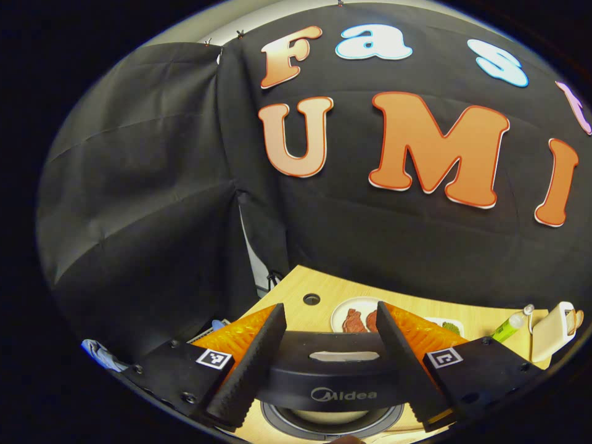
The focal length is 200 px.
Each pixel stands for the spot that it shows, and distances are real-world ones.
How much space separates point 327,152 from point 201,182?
1.839ft

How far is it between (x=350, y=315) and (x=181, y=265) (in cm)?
71.5

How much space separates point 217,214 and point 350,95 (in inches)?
30.54

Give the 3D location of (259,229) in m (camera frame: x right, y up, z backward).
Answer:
(-0.192, -0.046, -1.032)

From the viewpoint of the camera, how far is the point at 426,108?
324 millimetres

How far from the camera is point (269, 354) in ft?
0.31

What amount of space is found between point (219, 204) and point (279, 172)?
1.147 ft

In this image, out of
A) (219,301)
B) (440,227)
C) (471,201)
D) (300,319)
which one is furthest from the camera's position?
(219,301)

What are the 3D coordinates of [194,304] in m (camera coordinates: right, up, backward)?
(-0.538, -0.467, -0.838)

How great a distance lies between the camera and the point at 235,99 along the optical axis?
0.70m

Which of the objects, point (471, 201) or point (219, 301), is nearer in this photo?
point (471, 201)

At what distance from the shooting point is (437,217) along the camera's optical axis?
0.44m

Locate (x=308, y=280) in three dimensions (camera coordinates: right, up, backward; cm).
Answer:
(4.1, -24.2, -68.3)

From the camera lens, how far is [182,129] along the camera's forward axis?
643mm

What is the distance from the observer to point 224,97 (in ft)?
2.30

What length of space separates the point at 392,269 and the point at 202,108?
42.84 inches

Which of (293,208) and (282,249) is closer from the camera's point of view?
(293,208)

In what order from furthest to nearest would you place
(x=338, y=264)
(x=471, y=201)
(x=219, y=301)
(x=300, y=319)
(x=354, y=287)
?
(x=219, y=301), (x=338, y=264), (x=354, y=287), (x=300, y=319), (x=471, y=201)

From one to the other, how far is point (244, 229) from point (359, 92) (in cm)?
90.6

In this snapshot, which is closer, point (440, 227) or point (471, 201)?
point (471, 201)

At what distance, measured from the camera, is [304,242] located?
83.7 centimetres

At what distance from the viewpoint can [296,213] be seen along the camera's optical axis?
0.78 meters

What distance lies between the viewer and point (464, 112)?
0.26 m
